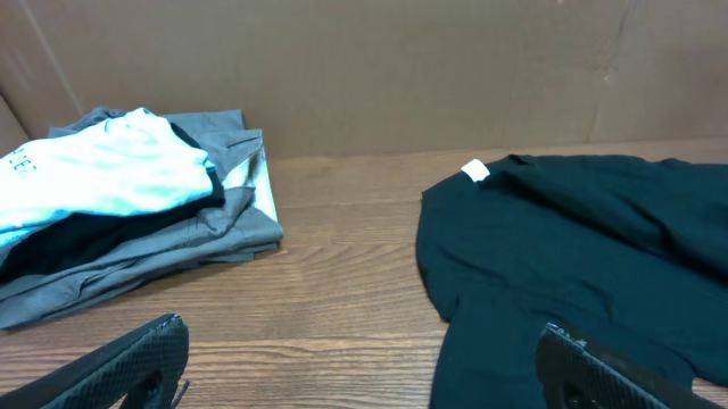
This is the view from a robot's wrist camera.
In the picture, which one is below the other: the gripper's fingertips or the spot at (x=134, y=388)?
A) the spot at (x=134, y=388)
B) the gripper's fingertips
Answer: A
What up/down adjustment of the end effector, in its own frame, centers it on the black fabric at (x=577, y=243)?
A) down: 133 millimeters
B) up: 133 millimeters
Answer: A
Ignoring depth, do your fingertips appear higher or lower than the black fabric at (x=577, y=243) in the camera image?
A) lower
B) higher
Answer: A
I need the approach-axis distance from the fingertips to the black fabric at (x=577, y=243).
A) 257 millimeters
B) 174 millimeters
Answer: A
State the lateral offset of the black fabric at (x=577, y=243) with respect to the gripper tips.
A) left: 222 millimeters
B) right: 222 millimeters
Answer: B
